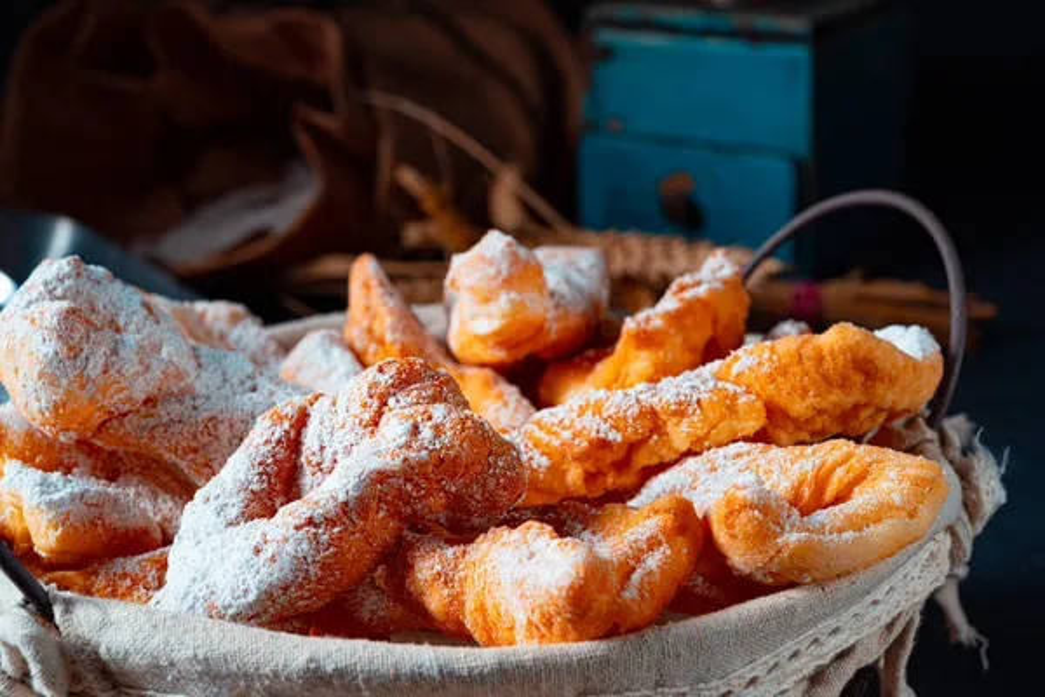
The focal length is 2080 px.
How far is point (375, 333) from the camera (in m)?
0.609
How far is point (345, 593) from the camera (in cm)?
49.4
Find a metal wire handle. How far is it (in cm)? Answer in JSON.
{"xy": [944, 255], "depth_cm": 56.8}
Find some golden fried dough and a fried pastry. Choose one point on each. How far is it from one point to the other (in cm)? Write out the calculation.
Golden fried dough: at (807, 504), depth ≈ 50.5 cm
Fried pastry: at (333, 495), depth ≈ 48.3 cm
Difference across the image ≈ 11.3 cm
Depth difference = 50.5 - 48.3 = 2.2 cm
Distance = sqrt(difference across the image^2 + depth difference^2) = sqrt(11.3^2 + 2.2^2) = 11.5 cm
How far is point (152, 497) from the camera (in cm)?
53.8
